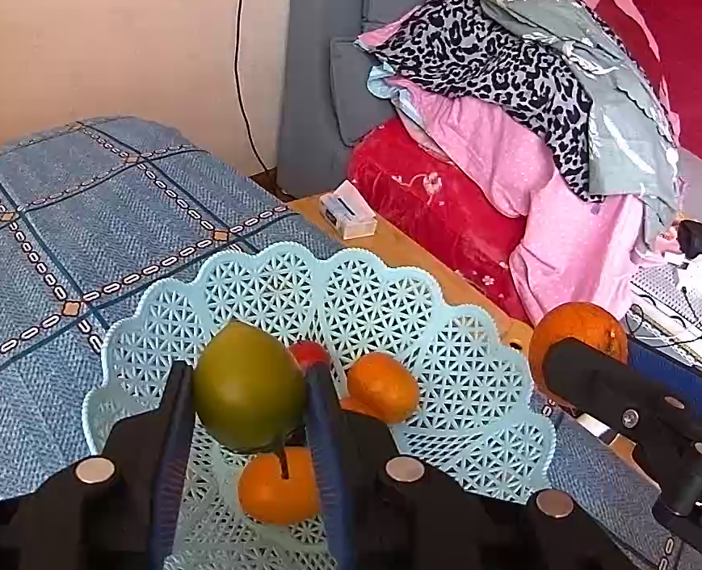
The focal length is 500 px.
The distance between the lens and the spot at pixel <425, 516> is 0.073 meters.
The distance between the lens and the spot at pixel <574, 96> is 1.034 meters.
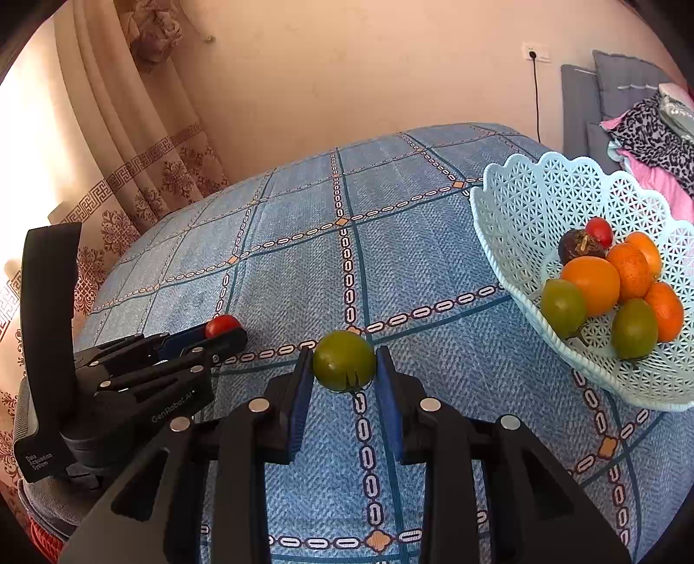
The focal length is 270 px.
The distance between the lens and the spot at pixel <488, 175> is 0.151 meters.
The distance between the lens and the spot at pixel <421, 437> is 0.067 meters.
